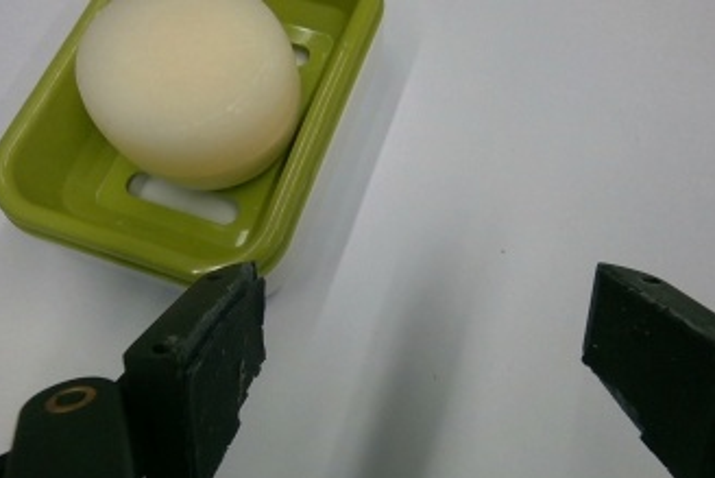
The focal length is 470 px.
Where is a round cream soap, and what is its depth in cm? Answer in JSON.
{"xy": [192, 88], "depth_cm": 13.7}
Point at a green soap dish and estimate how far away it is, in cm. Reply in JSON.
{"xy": [38, 197], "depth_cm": 14.7}
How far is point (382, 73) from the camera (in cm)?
19.5
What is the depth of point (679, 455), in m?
0.073
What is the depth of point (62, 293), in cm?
16.3
